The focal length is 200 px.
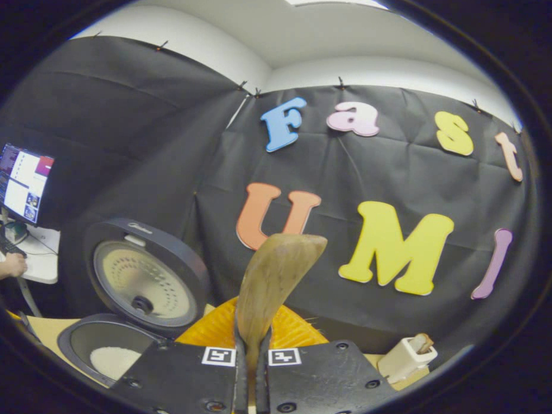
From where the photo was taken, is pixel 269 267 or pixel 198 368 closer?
pixel 198 368

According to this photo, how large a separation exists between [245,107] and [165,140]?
1.774ft

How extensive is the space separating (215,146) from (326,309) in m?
1.01

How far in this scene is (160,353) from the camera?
0.158 feet

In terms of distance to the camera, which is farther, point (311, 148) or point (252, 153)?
point (252, 153)

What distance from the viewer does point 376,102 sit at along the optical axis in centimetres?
74.0

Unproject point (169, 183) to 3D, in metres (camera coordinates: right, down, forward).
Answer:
(-0.515, -0.145, 0.861)

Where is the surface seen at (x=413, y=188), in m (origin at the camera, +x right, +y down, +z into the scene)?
(0.480, -0.087, 0.557)

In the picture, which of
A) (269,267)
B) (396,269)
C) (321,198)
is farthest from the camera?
(321,198)

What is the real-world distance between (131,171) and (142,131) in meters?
0.28

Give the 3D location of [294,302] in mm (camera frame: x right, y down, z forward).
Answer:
(76, 369, 604)

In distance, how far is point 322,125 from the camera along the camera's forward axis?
0.82 metres

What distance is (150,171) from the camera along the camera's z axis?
0.84 meters

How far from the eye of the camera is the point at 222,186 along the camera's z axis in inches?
35.29

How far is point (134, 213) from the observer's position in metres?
0.79

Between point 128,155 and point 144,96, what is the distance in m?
0.50

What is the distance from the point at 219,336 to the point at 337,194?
26.33 inches

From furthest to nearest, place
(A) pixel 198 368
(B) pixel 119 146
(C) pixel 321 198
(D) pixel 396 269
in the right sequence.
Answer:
(B) pixel 119 146, (C) pixel 321 198, (D) pixel 396 269, (A) pixel 198 368

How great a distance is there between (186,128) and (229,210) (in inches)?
23.22

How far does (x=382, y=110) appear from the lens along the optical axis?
71.2cm

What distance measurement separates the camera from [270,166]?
2.811 ft

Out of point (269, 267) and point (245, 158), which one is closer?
point (269, 267)

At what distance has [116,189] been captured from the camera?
777 mm
